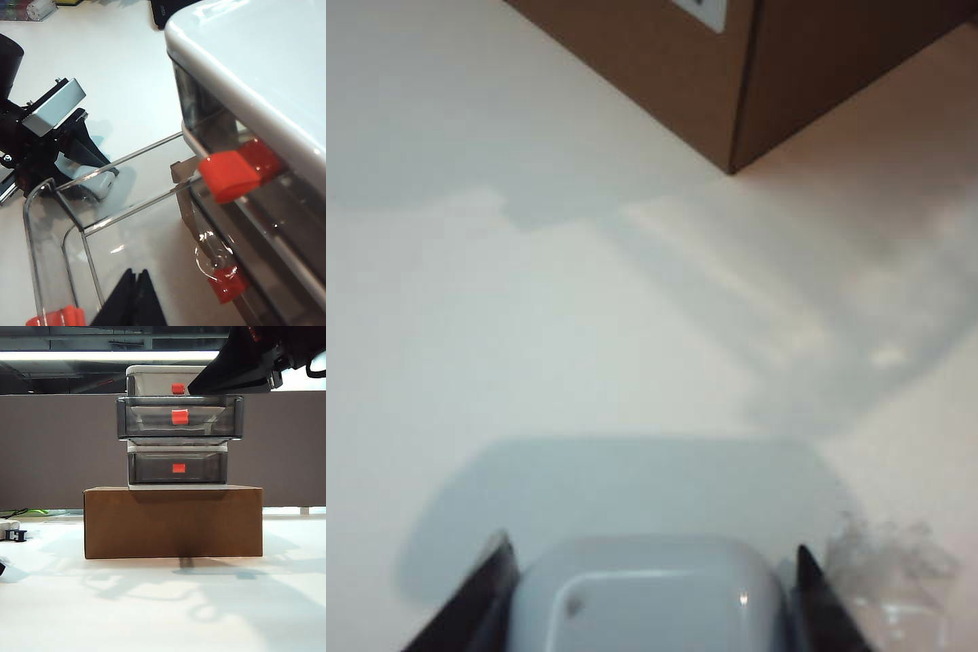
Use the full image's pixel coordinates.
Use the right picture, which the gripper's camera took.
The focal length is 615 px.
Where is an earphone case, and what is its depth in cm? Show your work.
Location: (647, 595)
Edge pixels: (514, 592), (784, 592)
Apparent size = 784 - 514 = 270 px
Real size: about 3.7 cm
Distance from the camera = focal length * real size / apparent size = 615 * 3.7 / 270 = 8.4 cm
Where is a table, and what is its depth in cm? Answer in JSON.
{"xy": [514, 339], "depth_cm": 13.1}
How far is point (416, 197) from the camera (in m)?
0.147
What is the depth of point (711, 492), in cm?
12.0
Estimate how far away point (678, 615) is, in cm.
8.7
